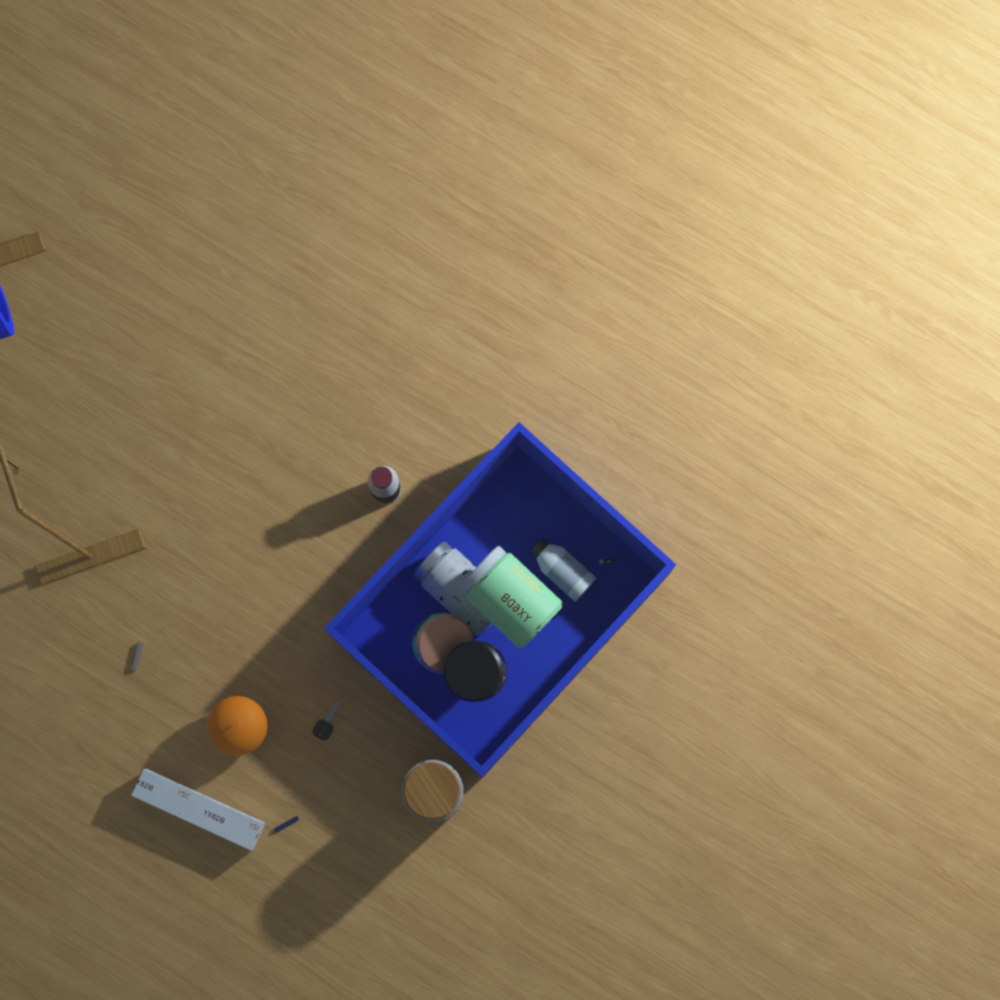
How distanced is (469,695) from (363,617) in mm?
225

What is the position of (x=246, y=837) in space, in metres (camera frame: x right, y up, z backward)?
(-0.357, -0.475, -2.792)

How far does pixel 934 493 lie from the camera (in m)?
2.913

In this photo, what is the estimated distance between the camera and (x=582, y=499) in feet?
9.405

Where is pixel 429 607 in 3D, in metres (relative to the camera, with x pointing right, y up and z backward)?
(-0.102, -0.156, -2.881)

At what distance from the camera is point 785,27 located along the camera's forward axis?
302.9 cm

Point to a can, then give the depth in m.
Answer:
(475, 671), 2.751 m

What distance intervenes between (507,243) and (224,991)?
116.2cm

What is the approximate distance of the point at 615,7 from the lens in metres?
3.033

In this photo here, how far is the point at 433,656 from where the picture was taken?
2.789 m

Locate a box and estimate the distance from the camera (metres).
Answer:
(198, 809), 2.799 metres

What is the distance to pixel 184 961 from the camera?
2801 mm

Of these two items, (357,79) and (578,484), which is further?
(357,79)

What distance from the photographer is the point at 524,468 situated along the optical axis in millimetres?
2914

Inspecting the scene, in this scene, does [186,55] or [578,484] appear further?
[186,55]

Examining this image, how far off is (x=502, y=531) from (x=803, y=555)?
44.1cm

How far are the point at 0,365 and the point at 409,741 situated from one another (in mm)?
824

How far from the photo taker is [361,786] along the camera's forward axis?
111.88 inches
